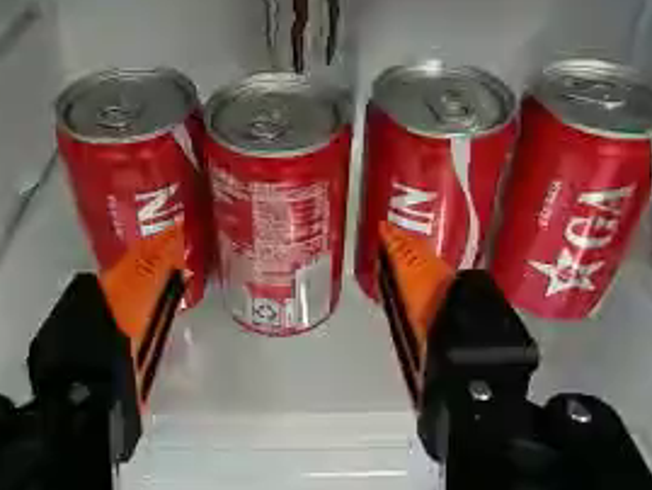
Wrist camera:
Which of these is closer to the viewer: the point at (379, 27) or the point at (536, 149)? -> The point at (536, 149)
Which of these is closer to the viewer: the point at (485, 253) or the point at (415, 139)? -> The point at (415, 139)
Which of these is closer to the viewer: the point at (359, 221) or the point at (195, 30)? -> The point at (359, 221)
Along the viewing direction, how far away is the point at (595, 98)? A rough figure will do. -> 223 millimetres
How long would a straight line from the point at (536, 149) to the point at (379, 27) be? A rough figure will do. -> 164 millimetres
